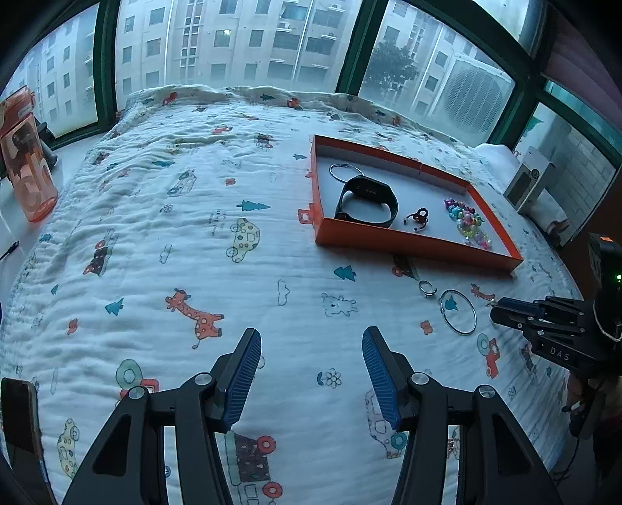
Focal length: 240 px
Looking at the surface at (216, 129) and the surface at (148, 390), the camera sits closer to the surface at (148, 390).
Of the surface at (140, 261) and the surface at (264, 396), the camera is closer to the surface at (264, 396).
The distance between the lens and the surface at (340, 76) is 43 centimeters.
From the lens, the surface at (123, 249) is about 16 centimeters away.
